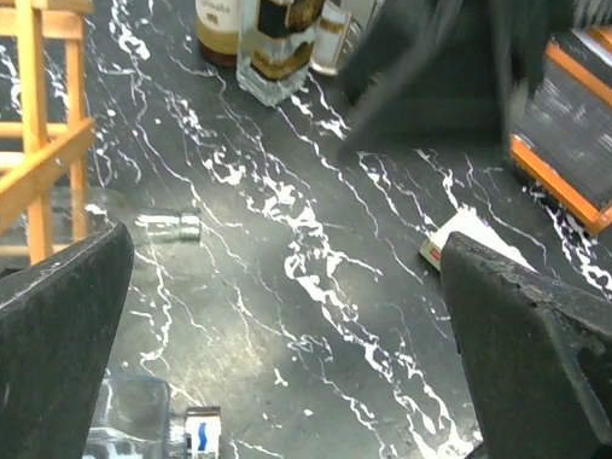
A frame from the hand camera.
**Question:** Along the approach vector, what's the offset from the TCP to the wine bottle located at (216, 5)?
Options: 0.18 meters | 0.84 meters | 1.85 meters | 0.38 meters
**Answer:** 0.38 meters

**Question:** lateral offset of the wine bottle located at (216, 5) from the gripper fingers?
Options: 0.07 meters to the right | 0.07 meters to the left
**Answer:** 0.07 meters to the left

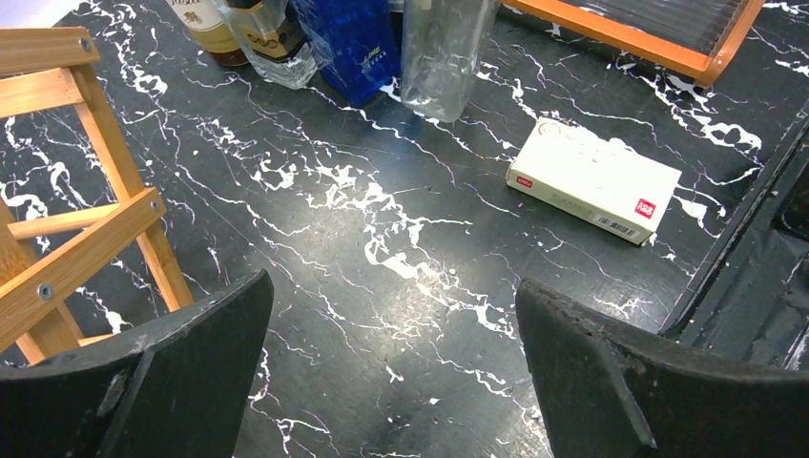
**Question:** Along the approach vector, what's the offset from the TCP to the blue bottle located at (346, 24)?
Options: 0.13 meters | 0.07 meters | 0.24 meters | 0.04 meters
**Answer:** 0.24 meters

**Question:** lateral offset of the blue bottle located at (346, 24) from the gripper fingers?
Options: 0.04 meters to the right | 0.04 meters to the left
**Answer:** 0.04 meters to the left

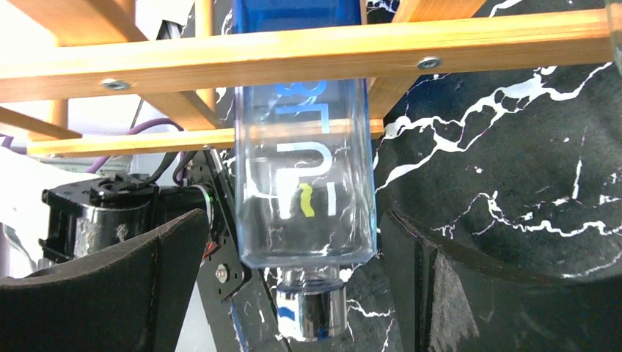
**Question:** lateral offset of the rack located at (104, 61) from the gripper fingers?
Options: 0.05 meters to the left | 0.05 meters to the right
**Answer:** 0.05 meters to the left

